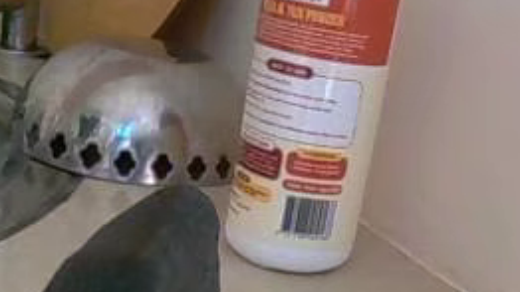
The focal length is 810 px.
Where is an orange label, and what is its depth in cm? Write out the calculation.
Pixel: (308, 82)
Edges: (247, 100), (376, 122)
Size in the image = sqrt((376 - 247)^2 + (122 - 100)^2) = 131 px
Actual size: about 4.7 cm
Distance from the camera = focal length * actual size / size in the image = 810 * 4.7 / 131 = 29.1 cm
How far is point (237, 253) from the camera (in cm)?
30.5
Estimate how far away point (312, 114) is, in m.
0.282
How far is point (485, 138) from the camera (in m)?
0.303
